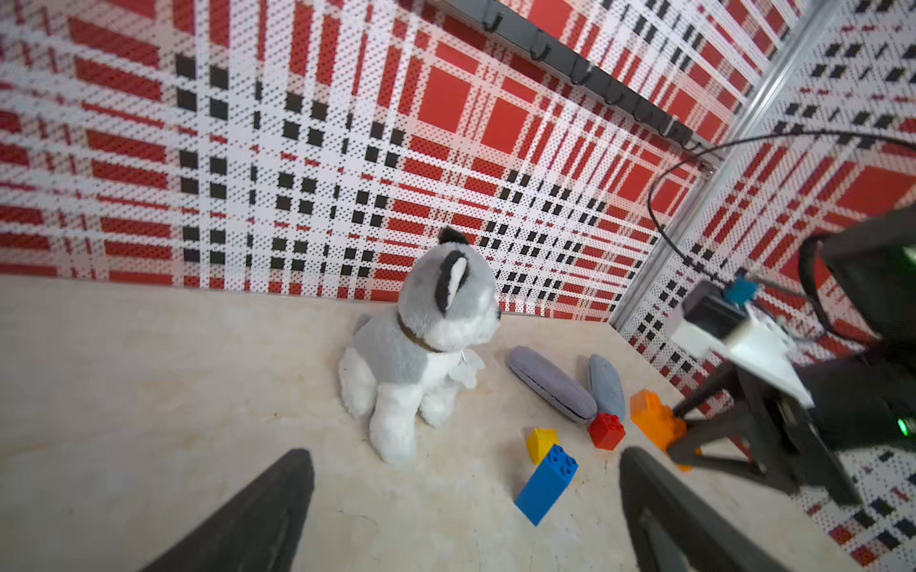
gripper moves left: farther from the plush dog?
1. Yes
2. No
2
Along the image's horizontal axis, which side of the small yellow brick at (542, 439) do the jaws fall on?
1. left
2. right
1
